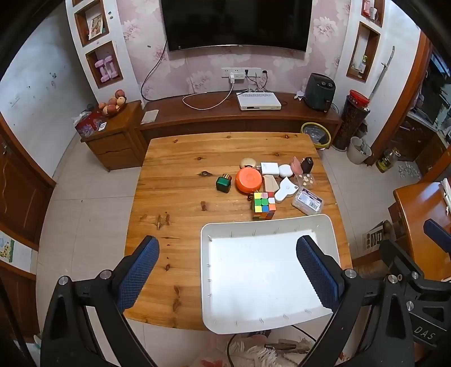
From the white tray near 256,286, the spot where the colour cube near 263,201 is lies, in the camera's frame, 23 mm to the right, 200 mm up and 60 mm forward.
The way the white tray near 256,286 must go, vertically in the frame, to land at the orange round lid is up.
